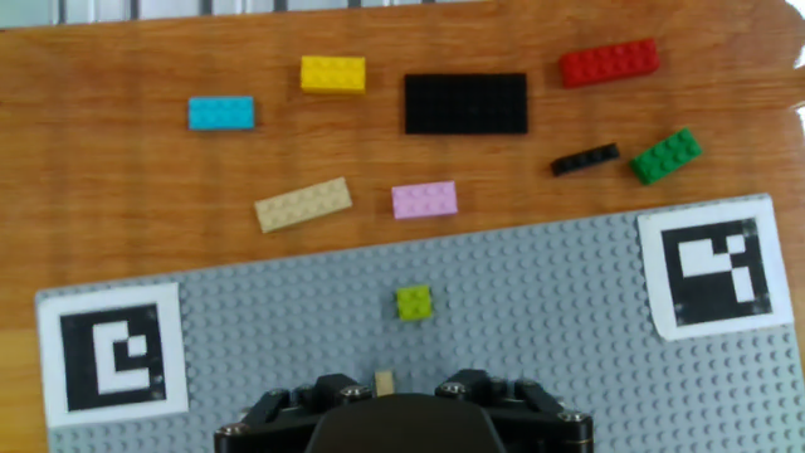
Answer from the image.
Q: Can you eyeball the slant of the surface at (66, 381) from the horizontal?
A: 1°
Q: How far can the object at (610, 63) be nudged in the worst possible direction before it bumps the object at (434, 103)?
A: 1.7 centimetres
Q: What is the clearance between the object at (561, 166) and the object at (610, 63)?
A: 3.2 centimetres
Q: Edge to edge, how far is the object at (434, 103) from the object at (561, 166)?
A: 2.1 centimetres
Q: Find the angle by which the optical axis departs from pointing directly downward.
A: 5°
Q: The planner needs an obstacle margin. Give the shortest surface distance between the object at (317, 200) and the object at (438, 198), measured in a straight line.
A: 2.3 centimetres
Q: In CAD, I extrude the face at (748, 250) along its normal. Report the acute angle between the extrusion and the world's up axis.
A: 1°
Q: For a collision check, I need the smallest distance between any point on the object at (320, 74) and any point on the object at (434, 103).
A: 2.1 centimetres
